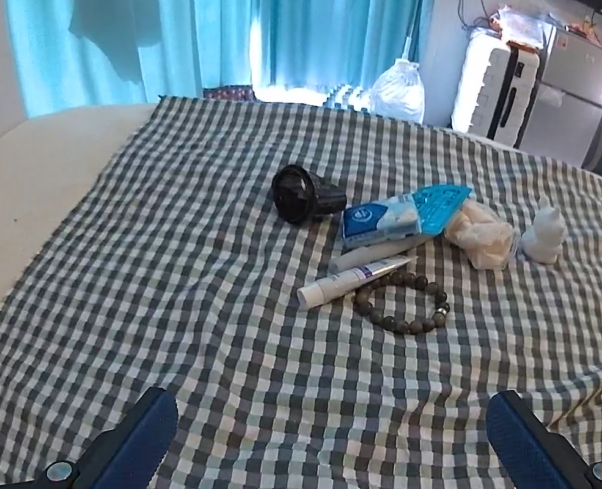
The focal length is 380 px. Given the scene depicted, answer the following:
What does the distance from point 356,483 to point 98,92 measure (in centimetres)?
106.0

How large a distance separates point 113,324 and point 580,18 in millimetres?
2295

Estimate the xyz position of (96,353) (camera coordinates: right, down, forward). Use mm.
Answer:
(-179, 88, 281)

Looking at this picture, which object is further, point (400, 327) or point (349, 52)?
point (349, 52)

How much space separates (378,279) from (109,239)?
287mm

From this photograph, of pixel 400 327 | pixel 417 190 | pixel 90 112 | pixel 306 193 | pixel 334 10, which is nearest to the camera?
pixel 400 327

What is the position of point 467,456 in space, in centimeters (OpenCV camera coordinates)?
(12.0, 15.2, 22.1)

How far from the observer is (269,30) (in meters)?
1.917

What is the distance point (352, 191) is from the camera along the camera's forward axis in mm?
425

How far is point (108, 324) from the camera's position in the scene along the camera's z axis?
303 millimetres

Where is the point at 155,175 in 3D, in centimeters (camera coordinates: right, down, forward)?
(-18.1, -8.8, 44.1)

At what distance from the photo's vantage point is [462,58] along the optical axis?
173.5cm

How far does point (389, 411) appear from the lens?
24.6cm

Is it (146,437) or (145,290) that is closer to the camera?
(146,437)

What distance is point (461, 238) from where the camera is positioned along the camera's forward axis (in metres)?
0.349

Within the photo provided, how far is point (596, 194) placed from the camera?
0.426 metres

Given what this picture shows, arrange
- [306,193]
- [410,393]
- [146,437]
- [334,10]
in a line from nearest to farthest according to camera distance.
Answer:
[146,437] < [410,393] < [306,193] < [334,10]

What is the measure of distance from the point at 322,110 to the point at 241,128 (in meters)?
0.115

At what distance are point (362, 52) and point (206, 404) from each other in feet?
6.886

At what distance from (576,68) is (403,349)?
177.1cm

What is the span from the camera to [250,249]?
0.366 m

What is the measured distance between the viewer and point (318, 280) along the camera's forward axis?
322 millimetres

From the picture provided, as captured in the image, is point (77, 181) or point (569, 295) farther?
point (77, 181)
